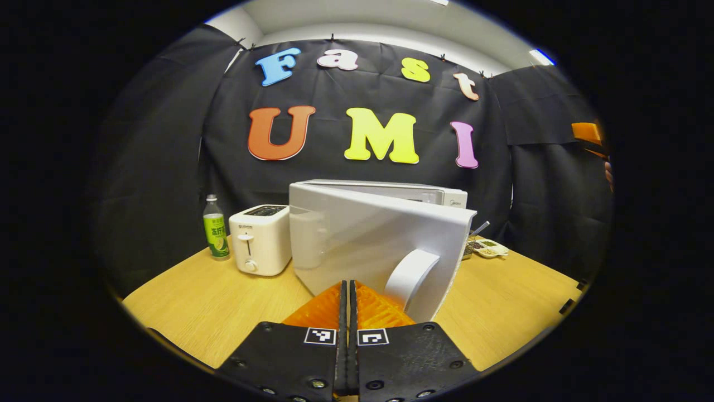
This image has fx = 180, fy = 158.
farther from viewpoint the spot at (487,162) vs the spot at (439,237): spot at (487,162)
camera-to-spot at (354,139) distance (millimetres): 721
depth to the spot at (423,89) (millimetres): 731
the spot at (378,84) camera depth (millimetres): 705
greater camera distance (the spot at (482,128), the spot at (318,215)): spot at (482,128)
